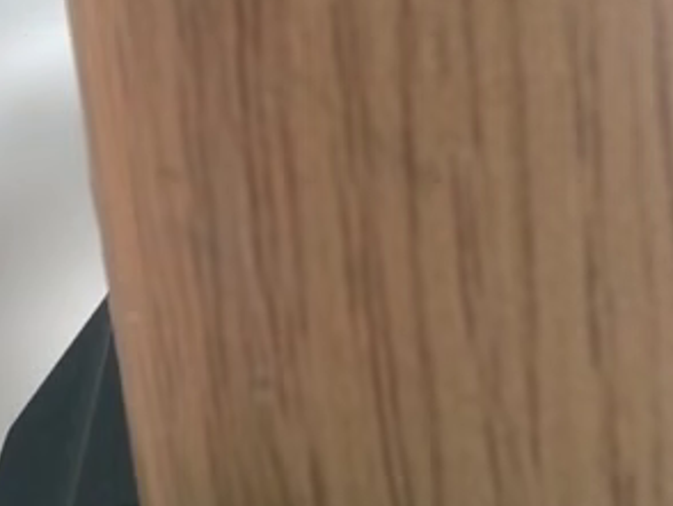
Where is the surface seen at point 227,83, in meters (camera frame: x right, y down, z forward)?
(-0.007, -0.011, 0.055)

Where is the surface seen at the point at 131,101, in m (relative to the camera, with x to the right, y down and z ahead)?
(-0.013, -0.010, 0.056)

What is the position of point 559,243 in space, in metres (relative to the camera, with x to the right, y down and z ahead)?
(0.014, -0.001, 0.058)

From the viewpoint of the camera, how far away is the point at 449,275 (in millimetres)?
57

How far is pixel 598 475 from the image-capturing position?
60mm

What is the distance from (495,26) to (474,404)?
0.93 inches

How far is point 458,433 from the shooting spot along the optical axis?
5.9cm

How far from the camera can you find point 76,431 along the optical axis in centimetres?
7.2

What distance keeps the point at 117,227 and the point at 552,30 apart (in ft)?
0.099

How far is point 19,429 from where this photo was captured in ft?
0.240

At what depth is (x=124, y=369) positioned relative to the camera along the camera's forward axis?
0.198ft

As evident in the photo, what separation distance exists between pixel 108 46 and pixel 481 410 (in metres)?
0.033

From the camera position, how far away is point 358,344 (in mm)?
58

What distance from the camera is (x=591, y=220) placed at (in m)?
0.058

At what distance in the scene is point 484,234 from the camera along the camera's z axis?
0.057 m
